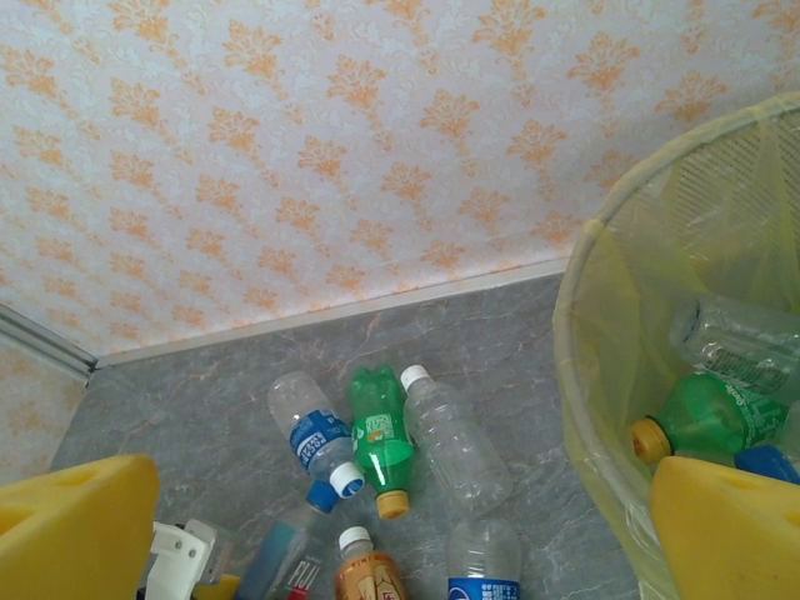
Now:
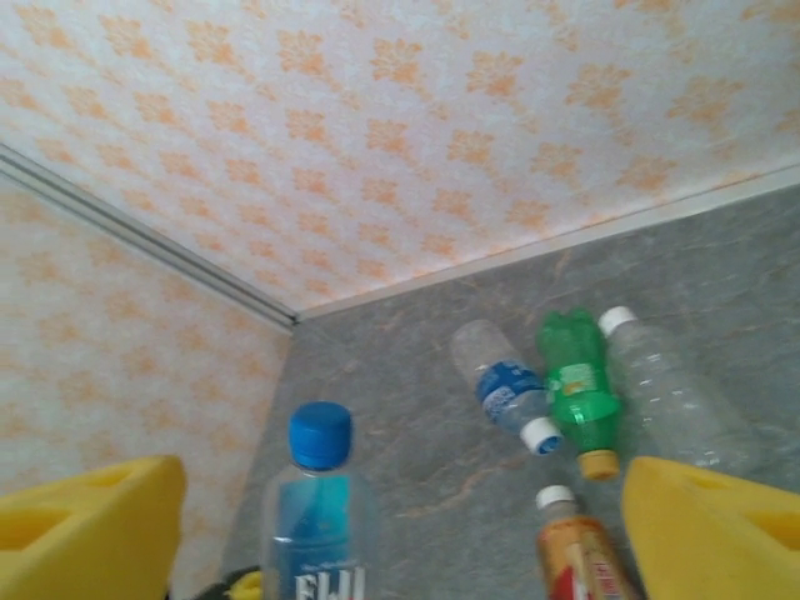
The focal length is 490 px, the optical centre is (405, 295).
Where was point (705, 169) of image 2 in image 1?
[486, 256]
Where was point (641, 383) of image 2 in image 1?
[429, 430]
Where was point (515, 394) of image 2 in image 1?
[327, 440]
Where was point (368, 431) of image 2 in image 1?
[172, 487]
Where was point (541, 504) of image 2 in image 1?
[342, 545]
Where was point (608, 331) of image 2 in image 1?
[406, 386]
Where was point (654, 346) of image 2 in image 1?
[441, 399]
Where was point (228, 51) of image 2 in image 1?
[49, 84]
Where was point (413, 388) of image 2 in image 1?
[224, 439]
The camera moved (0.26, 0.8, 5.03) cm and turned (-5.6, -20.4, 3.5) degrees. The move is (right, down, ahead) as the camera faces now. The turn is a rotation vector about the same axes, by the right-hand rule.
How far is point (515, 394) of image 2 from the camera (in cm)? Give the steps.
In image 1: (327, 440)
Lens distortion: small
Corrected for the turn = (327, 440) rotated by (5.6, 20.4, -3.5) degrees = (511, 389)
Disparity in y = 389 − 394 = -5 px, too small to triangulate
Estimated depth ≈ 46.6 cm
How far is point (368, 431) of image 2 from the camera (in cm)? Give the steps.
In image 1: (172, 487)
Lens distortion: small
Corrected for the turn = (172, 487) rotated by (5.6, 20.4, -3.5) degrees = (375, 426)
Disparity in x = 375 − 368 = 7 px, too small to triangulate
Estimated depth ≈ 66.7 cm
